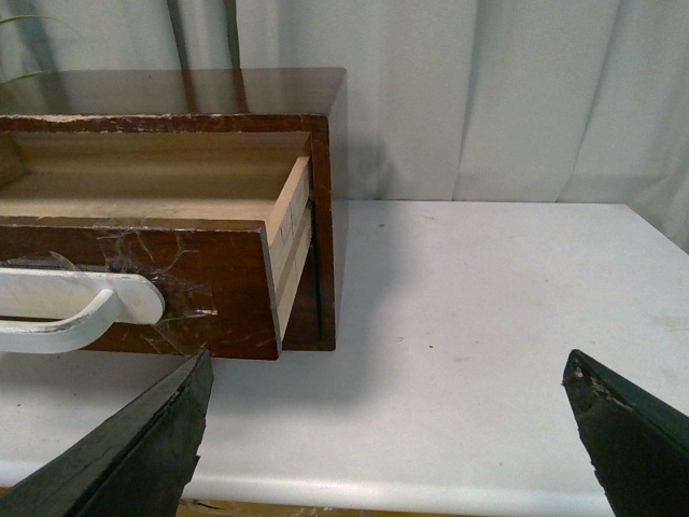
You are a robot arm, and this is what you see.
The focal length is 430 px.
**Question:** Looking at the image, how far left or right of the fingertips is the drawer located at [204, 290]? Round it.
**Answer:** 0.07m left

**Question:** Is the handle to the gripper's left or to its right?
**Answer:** left

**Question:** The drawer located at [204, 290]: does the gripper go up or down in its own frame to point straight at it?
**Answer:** down

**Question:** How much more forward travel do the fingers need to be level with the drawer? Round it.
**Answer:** 0.09m

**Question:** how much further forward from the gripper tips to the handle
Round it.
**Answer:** 0.10m

